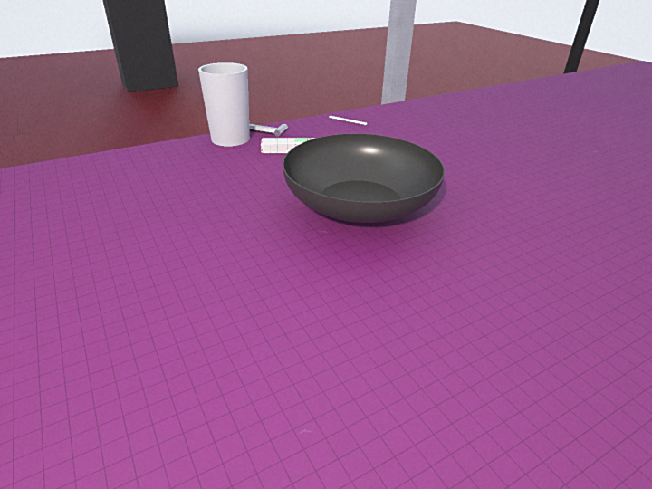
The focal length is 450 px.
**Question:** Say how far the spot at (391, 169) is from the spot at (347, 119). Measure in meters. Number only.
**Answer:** 0.19

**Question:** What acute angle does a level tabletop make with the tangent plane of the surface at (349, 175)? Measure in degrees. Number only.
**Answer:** 27

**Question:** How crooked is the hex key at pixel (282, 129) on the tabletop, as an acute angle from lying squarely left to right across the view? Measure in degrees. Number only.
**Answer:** 19

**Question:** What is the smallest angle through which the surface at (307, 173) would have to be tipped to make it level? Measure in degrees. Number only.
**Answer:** 39

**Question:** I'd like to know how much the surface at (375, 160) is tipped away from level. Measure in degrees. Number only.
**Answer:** 43

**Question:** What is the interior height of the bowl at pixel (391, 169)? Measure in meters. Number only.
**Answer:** 0.04

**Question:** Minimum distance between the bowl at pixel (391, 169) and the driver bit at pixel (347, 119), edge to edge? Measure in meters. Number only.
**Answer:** 0.15

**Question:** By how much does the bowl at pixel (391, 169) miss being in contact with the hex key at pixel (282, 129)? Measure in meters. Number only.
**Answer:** 0.12

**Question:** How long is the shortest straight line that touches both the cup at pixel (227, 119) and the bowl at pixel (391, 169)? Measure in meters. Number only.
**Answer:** 0.12

